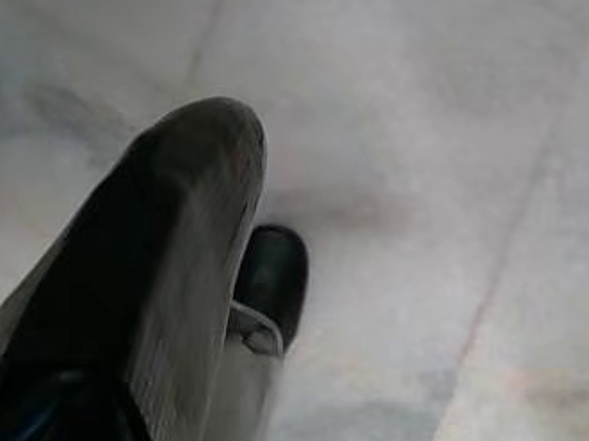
Q: If I'm looking through this camera, how far away is the point at <390, 18> (inches)?
A: Approximately 24.0 in
Q: What's the camera's distance to the point at <32, 70> (inches)?
A: Approximately 25.3 in
Q: I want to know how far the point at <374, 313> is from the point at <390, 18>. Use inches.
A: Approximately 10.2 in
Q: Give me the depth of the point at <374, 313>. Use inches.
A: Approximately 25.4 in
Q: How much distance separates the camera from the point at <66, 166> (inches)?
A: Approximately 25.6 in
Q: Tell me the distance from the viewpoint to the point at <358, 150>. Use inches.
A: Approximately 24.7 in
Q: Could you estimate how far the point at <449, 429> is from the camera (inches)?
A: Approximately 25.9 in
